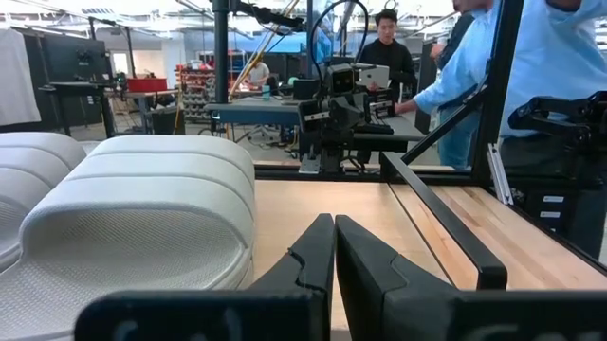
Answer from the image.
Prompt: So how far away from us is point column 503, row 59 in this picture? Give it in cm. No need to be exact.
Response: 65 cm

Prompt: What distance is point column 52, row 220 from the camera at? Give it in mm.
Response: 134 mm

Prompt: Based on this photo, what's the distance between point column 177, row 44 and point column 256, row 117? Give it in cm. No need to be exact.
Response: 388 cm

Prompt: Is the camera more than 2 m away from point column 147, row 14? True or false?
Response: true

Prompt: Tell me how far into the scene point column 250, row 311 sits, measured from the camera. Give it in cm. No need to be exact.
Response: 3 cm

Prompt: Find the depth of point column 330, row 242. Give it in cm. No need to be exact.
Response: 8 cm

